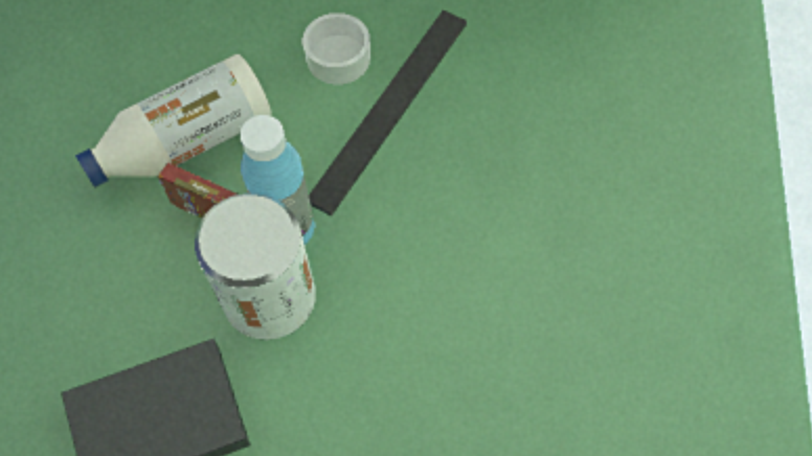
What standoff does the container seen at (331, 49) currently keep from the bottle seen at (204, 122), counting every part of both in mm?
56 millimeters
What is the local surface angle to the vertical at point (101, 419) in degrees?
90°
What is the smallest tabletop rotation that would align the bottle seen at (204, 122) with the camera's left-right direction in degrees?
33°
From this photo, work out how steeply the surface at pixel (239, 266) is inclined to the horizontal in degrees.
0°
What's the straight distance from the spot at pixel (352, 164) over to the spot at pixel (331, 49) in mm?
126 millimeters
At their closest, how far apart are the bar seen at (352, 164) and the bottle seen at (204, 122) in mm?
66 millimeters
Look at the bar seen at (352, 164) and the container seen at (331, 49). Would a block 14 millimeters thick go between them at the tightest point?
yes
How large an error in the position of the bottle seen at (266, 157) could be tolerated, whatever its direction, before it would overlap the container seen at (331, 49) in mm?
124 millimeters
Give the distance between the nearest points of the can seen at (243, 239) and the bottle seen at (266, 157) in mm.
7 millimeters
